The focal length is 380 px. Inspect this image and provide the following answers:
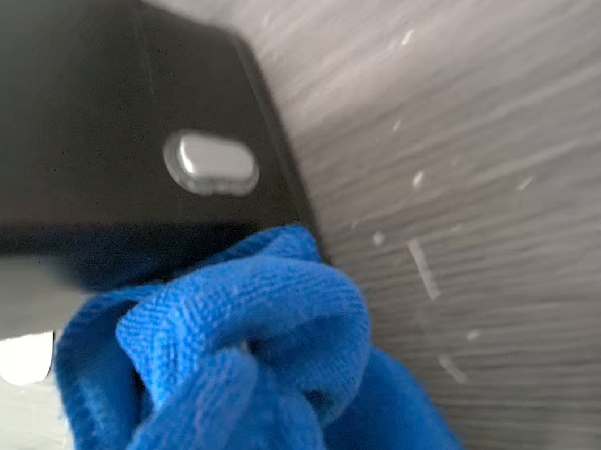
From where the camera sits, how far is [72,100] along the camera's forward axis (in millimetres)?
93

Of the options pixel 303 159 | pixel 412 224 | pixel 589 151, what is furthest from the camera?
pixel 303 159

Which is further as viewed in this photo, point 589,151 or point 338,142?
point 338,142

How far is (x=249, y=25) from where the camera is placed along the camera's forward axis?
163 mm

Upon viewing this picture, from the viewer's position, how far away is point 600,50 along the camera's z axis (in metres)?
0.094

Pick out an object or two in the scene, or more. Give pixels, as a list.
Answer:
- bunched blue cloth [243,321]

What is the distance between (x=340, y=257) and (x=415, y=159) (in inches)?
1.59

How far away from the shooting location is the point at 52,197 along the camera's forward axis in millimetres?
81

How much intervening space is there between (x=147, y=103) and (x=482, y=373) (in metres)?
0.119

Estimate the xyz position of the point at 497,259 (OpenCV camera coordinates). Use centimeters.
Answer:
(5.1, 0.8, 11.0)

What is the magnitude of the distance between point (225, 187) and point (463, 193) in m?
0.069

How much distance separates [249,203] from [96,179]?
47 mm

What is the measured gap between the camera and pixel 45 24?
95 mm

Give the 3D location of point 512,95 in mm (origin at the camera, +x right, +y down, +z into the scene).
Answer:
(54, -32, 105)

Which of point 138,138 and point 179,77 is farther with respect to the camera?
point 179,77

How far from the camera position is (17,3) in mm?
91

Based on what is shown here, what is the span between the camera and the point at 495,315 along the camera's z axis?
0.111 m

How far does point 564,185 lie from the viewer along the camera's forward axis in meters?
0.100
